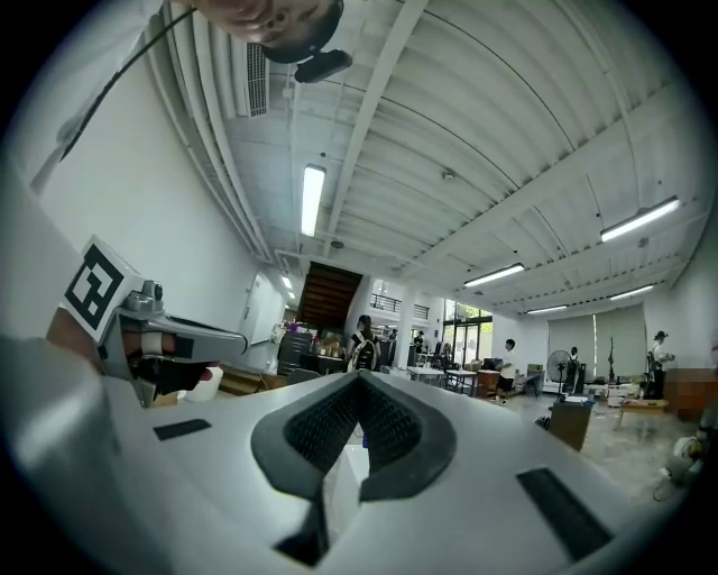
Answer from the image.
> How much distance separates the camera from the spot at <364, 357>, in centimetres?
Along the camera's viewing axis, the spot at <364, 357> is 235 cm out.
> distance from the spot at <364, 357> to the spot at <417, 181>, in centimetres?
The actual distance between the spot at <364, 357> and the spot at <417, 181> is close to 234 cm.
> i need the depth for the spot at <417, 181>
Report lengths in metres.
Relative to the camera, the spot at <417, 181> sits at a depth of 1.58 m.
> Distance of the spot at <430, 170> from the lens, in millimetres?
The spot at <430, 170> is at a depth of 1420 mm.
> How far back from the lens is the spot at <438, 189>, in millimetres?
The z-distance from the camera to the spot at <438, 189> is 1614 mm.
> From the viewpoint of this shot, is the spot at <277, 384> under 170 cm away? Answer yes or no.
no
